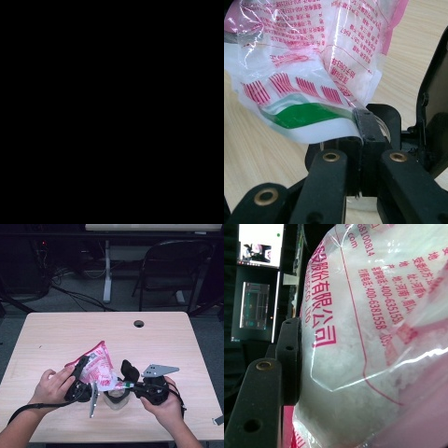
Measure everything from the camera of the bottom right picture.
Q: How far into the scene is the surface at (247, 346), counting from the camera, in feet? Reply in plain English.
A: The camera depth at the surface at (247, 346) is 5.9 ft.
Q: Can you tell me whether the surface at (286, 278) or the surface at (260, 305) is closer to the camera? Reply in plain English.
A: Measured from the camera, the closer of the surface at (286, 278) and the surface at (260, 305) is the surface at (286, 278).
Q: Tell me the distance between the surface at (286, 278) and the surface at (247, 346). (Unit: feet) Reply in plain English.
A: From the surface at (286, 278) to the surface at (247, 346) it is 2.5 ft.
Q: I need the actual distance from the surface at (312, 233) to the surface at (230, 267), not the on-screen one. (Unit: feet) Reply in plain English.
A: The straight-line distance between the surface at (312, 233) and the surface at (230, 267) is 4.6 ft.
